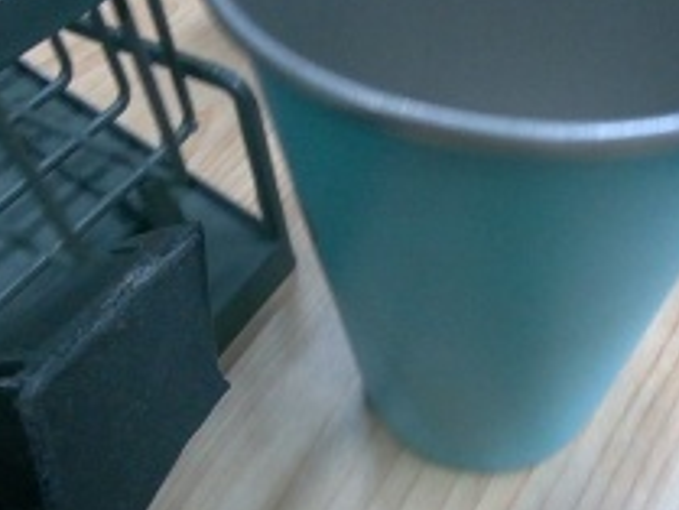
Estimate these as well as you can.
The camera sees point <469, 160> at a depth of 7.0 cm.
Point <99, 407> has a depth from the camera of 7.4 cm.
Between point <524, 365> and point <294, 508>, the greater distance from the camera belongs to point <294, 508>.
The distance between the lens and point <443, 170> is 7.2 cm.
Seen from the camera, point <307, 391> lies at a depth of 17.6 cm.
